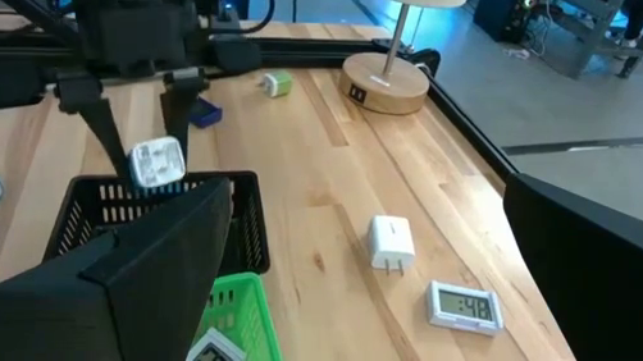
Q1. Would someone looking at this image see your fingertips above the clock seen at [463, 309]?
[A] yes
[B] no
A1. A

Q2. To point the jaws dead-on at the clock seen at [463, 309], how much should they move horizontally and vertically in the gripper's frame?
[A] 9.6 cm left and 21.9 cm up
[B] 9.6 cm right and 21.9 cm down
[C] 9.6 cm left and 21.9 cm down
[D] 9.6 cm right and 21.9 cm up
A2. B

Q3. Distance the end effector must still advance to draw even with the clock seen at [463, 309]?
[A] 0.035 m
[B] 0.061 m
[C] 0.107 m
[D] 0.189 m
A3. D

